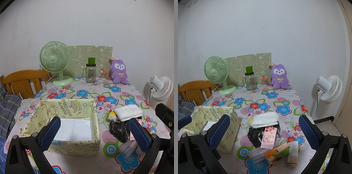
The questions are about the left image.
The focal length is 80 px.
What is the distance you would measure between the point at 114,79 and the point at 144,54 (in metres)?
0.455

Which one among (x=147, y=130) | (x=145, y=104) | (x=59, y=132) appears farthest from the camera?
(x=145, y=104)

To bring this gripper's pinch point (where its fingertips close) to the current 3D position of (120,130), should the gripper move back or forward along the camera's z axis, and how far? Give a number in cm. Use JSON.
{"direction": "forward", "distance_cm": 9.4}

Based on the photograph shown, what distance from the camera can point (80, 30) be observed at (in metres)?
0.577

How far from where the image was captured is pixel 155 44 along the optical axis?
567mm

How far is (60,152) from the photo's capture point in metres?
0.164

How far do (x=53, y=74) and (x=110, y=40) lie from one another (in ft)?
1.998

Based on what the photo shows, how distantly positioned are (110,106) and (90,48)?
513 millimetres

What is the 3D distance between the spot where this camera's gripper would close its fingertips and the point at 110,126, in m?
0.165

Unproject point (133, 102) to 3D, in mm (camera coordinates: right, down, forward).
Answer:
(257, 82, 401)

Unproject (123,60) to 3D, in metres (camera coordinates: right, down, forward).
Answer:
(0.330, -0.249, 0.686)

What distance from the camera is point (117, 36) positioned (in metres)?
0.590

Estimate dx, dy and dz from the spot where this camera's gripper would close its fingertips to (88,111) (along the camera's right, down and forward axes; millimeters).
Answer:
(-6, 40, 154)

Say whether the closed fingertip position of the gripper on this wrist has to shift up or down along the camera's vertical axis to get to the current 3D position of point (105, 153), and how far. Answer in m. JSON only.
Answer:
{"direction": "down", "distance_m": 0.151}

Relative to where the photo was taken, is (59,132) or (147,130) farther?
(59,132)

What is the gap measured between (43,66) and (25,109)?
0.304 metres

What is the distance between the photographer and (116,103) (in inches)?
15.68

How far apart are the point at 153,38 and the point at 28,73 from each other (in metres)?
1.360

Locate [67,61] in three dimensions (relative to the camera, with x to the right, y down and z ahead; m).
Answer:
(-0.130, -0.168, 0.511)

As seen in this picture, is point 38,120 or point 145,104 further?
point 145,104

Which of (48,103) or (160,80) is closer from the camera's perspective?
(48,103)

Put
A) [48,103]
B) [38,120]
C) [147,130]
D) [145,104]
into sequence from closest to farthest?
[147,130], [38,120], [48,103], [145,104]

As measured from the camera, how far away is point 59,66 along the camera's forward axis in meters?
0.502

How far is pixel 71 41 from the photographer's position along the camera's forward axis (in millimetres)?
622

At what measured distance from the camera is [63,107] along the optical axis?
0.907 feet

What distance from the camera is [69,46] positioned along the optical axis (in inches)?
25.42

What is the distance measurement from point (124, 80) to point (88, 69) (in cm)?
30.0
